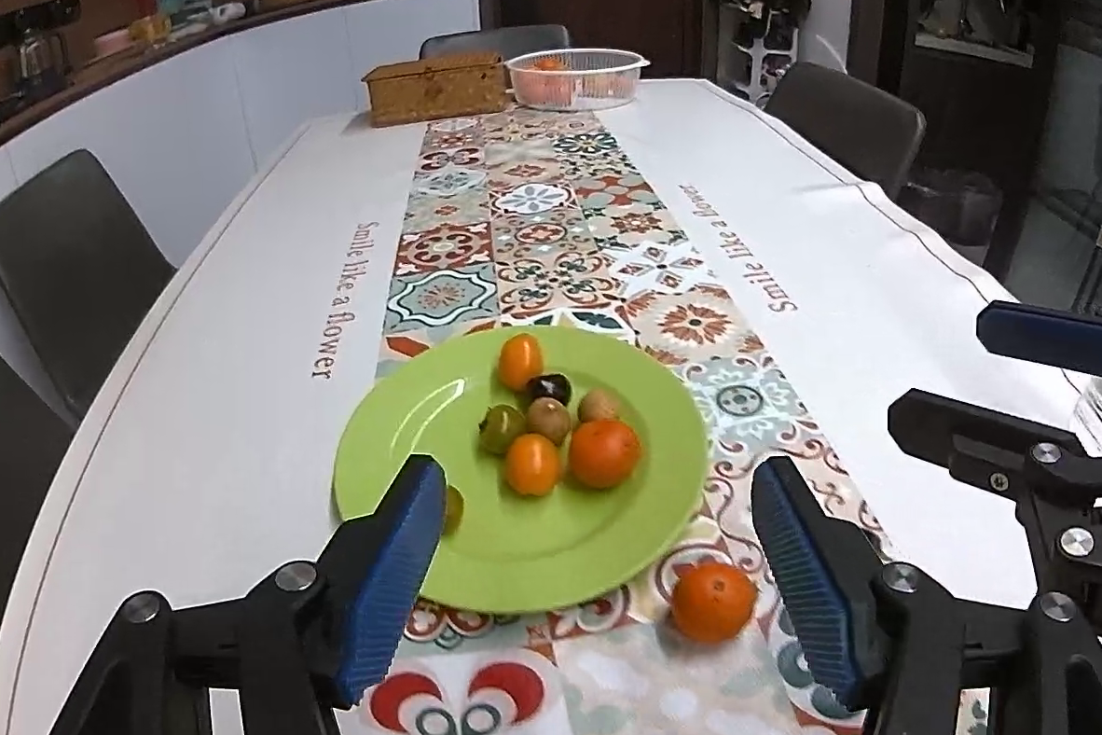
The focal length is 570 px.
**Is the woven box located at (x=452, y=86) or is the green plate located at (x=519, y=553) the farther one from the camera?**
Farther: the woven box

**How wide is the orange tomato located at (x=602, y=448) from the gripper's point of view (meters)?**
0.038 m, roughly.

